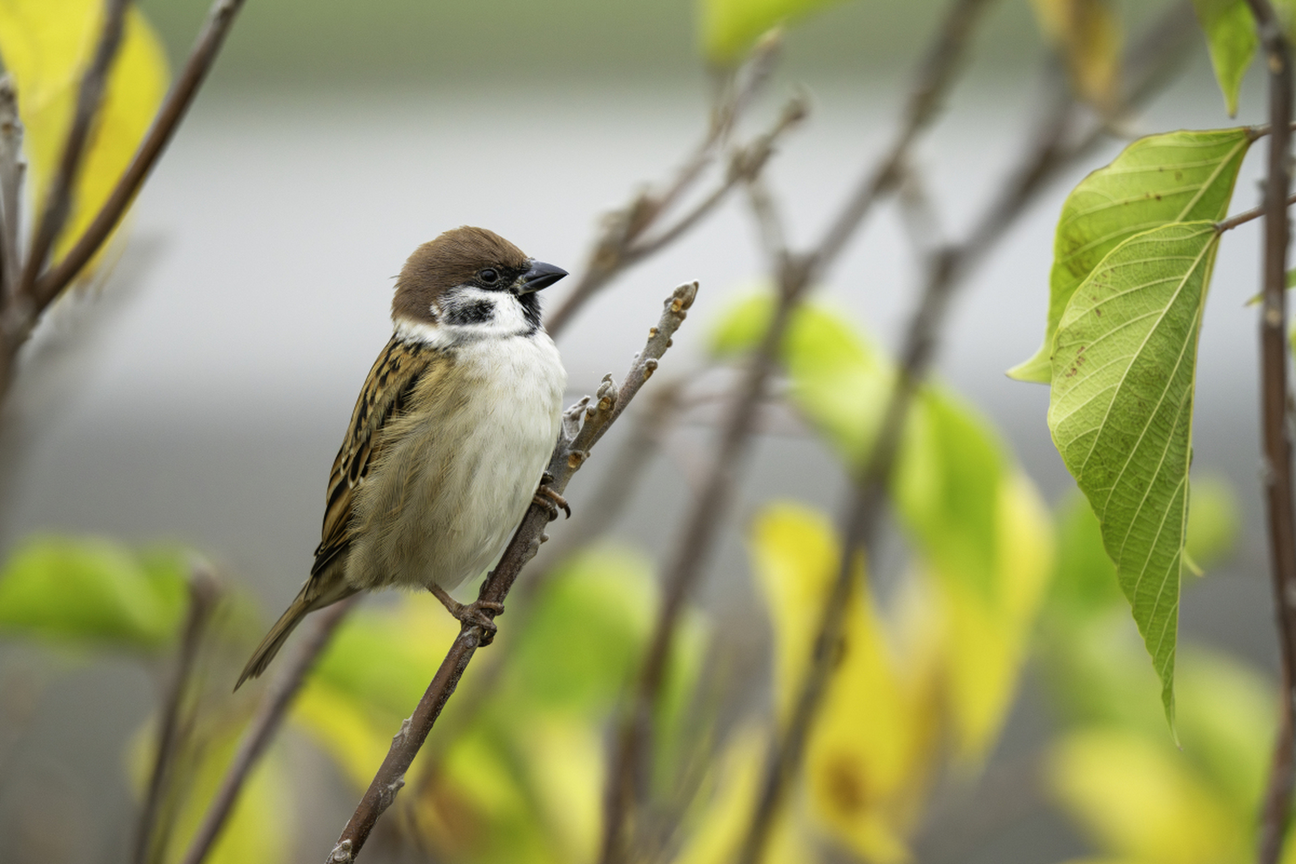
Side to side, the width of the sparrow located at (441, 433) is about 5 centimeters.
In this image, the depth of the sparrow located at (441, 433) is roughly 36 centimeters.
